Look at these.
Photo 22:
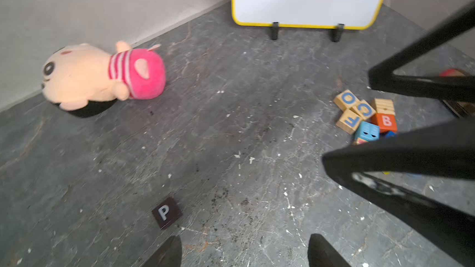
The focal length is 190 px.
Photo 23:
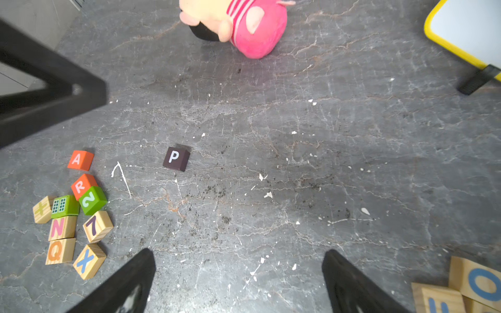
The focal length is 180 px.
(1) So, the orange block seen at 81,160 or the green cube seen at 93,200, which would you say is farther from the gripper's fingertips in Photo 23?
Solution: orange block
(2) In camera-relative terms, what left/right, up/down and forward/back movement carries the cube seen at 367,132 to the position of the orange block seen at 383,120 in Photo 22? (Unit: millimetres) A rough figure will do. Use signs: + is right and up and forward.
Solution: (37, 21, 13)
